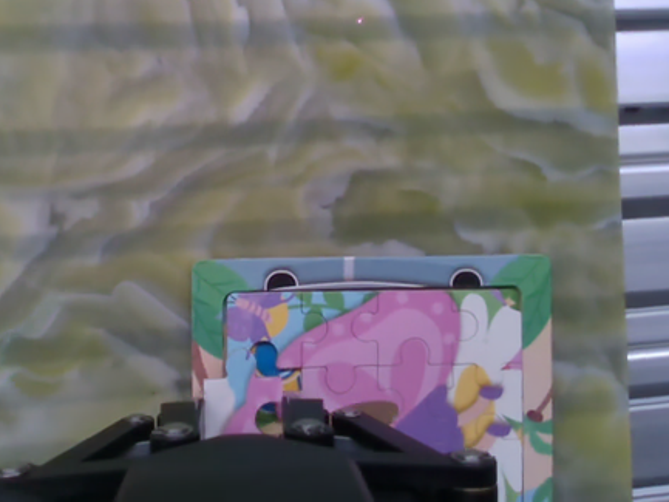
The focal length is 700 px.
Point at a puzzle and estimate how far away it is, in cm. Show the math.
Location: (413, 348)
Edges: (195, 378), (550, 378)
Apparent span = 550 - 195 = 355 px
Real span: about 14.6 cm
Distance = focal length * real span / apparent span = 700 * 14.6 / 355 = 28.8 cm
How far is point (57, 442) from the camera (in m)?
0.270
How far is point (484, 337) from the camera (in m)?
0.285
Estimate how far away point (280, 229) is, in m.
0.281
